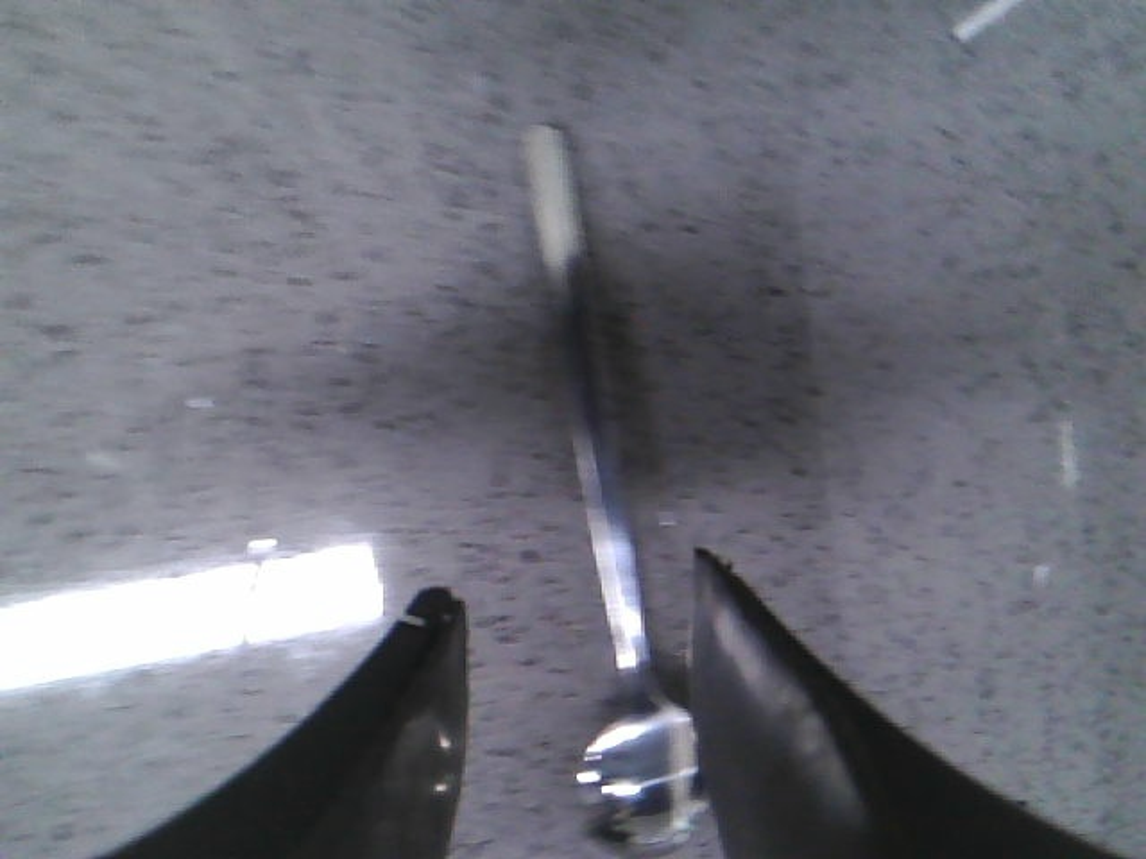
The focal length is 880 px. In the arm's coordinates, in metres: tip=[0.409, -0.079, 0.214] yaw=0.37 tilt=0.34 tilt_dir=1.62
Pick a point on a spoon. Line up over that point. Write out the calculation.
Spoon: at (638, 777)
Spot straight below the gripper: (540, 524)
Error right in the picture: about 0.024 m
Error up in the picture: about -0.066 m
Picture right, in the arm's axes = (cos(yaw), sin(yaw)) = (cos(0.37), sin(0.37)) = (0.932, 0.362)
Picture up, in the arm's axes = (-sin(yaw), cos(yaw)) = (-0.362, 0.932)
Move = error right * picture right + error up * picture up = 0.024 * (0.932, 0.362) + (-0.066) * (-0.362, 0.932) = (0.046, -0.053) m
Goal = tip + move = (0.409, -0.079) + (0.046, -0.053) = (0.455, -0.132) m
Length of the move = sqrt(0.046^2 + (-0.053)^2) = 0.070 m
Lined up already (within 0.02 m)? 0.070 >= 0.02, so no
